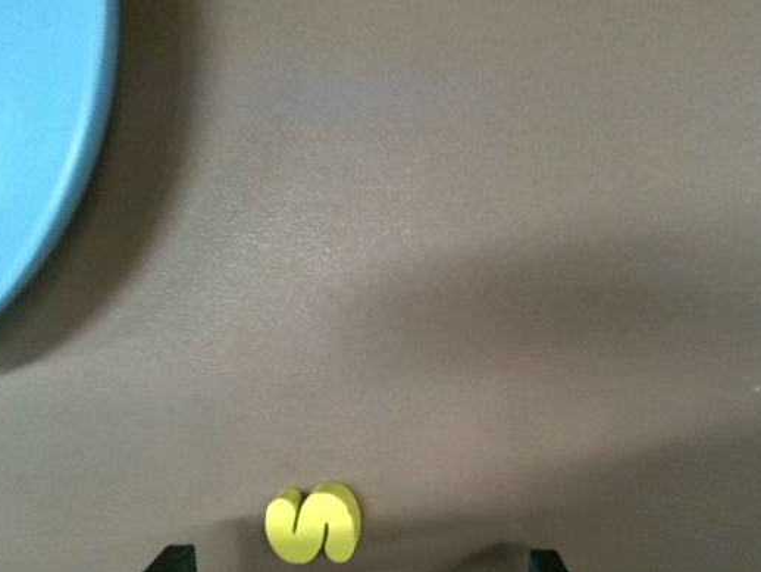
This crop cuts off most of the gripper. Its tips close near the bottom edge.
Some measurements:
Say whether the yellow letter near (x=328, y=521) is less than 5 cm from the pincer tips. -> Yes
